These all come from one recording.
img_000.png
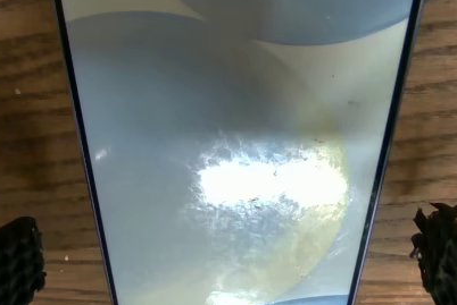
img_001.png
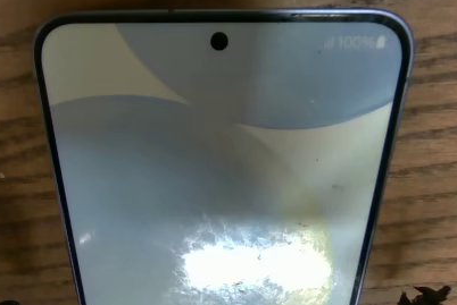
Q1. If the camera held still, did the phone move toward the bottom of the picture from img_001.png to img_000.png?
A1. No.

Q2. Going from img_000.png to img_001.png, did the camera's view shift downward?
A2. No.

